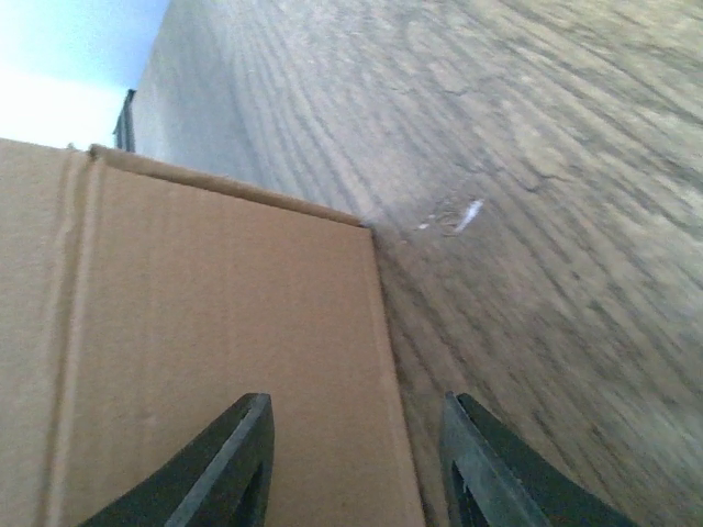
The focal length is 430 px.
Between pixel (620, 468) and pixel (480, 392), the nearer to the camera turns out to be pixel (620, 468).
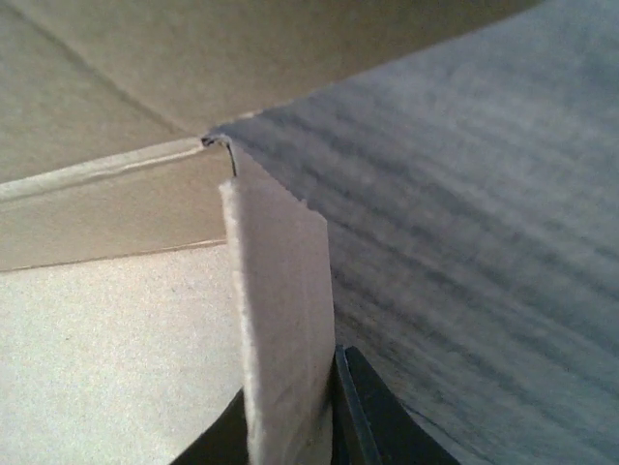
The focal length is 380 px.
Between pixel (77, 343) and pixel (81, 213), the nearer to the camera turns out to be pixel (81, 213).
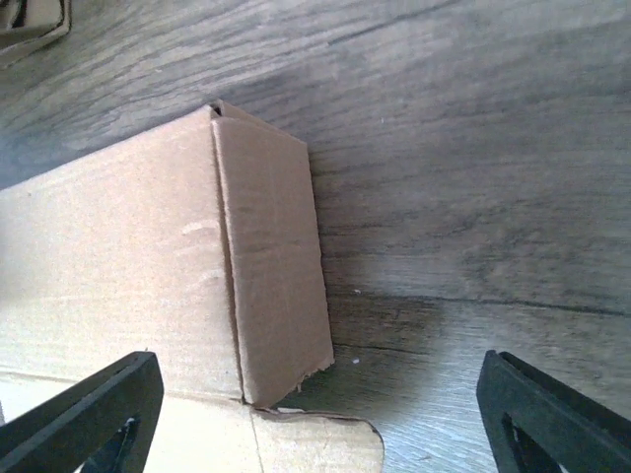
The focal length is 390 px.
Between pixel (494, 417) and pixel (27, 298), the nearer to the camera turns out to be pixel (494, 417).
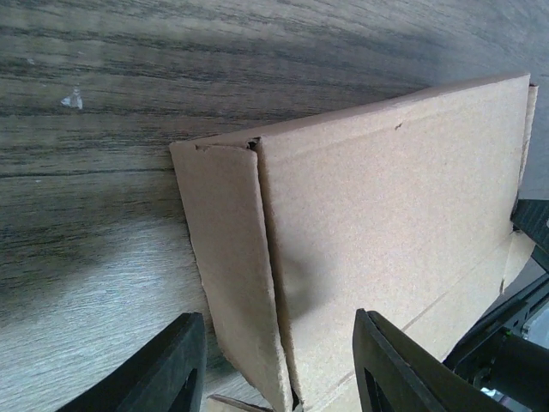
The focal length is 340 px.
Between pixel (389, 376) and pixel (108, 189), the nearer to the camera turns out to be pixel (389, 376).
